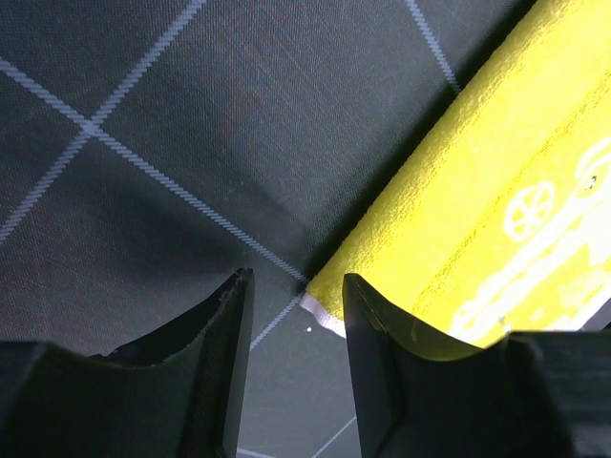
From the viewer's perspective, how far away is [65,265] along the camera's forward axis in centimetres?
12.8

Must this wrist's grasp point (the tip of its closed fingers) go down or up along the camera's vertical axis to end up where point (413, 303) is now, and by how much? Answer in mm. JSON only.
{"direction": "down", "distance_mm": 20}

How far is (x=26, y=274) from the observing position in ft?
0.409

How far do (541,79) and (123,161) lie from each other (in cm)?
16.2

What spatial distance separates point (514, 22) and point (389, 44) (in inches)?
2.32

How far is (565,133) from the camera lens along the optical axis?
17.8 cm

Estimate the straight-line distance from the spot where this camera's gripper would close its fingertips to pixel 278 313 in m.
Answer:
0.035

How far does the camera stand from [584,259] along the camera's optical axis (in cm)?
24.5

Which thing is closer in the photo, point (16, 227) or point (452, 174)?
point (16, 227)

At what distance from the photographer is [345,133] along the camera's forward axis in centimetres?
14.5

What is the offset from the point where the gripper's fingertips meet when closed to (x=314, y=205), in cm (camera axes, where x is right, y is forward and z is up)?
(0.7, 0.6, 2.9)

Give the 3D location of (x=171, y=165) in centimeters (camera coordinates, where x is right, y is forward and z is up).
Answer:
(-4.6, 12.6, 2.2)

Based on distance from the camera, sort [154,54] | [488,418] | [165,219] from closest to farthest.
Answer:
[488,418] → [154,54] → [165,219]

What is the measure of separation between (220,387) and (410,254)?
0.110m

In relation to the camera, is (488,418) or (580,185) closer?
(488,418)

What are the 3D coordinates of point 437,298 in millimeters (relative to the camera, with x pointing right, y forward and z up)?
(70, 198, -36)

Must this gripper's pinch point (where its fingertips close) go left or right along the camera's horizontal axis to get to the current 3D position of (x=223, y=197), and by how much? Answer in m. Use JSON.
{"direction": "left", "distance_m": 0.027}

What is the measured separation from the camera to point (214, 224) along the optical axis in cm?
14.2

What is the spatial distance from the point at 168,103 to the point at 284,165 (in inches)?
1.80

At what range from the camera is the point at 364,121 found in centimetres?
14.6

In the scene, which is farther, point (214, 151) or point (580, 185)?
point (580, 185)

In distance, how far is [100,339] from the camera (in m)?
0.147

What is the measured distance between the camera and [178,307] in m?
0.153

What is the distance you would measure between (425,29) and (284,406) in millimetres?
197

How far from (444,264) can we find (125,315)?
148 mm

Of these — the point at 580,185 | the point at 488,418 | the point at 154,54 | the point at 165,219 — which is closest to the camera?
the point at 488,418

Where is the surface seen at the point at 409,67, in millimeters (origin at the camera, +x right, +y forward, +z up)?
(39, 142, 62)
